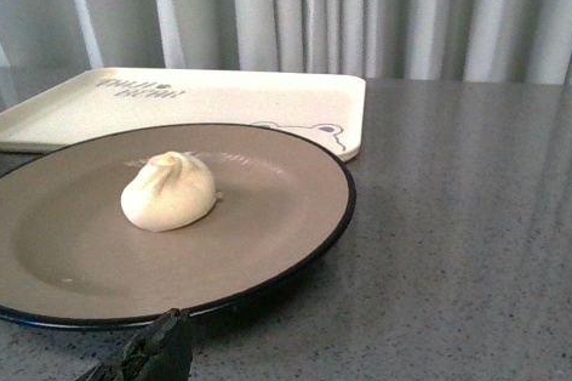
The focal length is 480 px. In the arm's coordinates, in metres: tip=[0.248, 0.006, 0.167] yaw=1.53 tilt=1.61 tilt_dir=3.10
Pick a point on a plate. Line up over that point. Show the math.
Plate: pixel (47, 251)
Spot straight below the gripper: below the picture
Gap right in the picture ≈ -0.175 m
Gap up in the picture ≈ 0.153 m
Picture right, in the arm's axes = (cos(yaw), sin(yaw)) = (cos(1.53), sin(1.53)) = (0.041, 0.999)
Picture up, in the arm's axes = (-sin(yaw), cos(yaw)) = (-0.999, 0.041)
Move = gap right * picture right + gap up * picture up = -0.175 * (0.041, 0.999) + 0.153 * (-0.999, 0.041) = (-0.160, -0.169) m
Target = tip + move = (0.248, 0.006) + (-0.160, -0.169) = (0.088, -0.163) m
Distance to move = sqrt((-0.160)^2 + (-0.169)^2) = 0.233 m
Lined up to begin with (within 0.02 m)? 0.233 >= 0.02, so no
